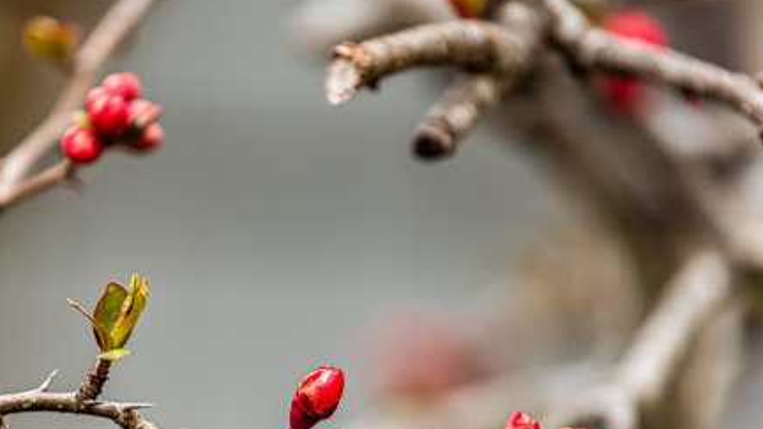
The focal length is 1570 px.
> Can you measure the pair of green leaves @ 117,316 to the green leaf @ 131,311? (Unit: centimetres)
0.3
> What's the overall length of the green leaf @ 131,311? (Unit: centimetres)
1.4
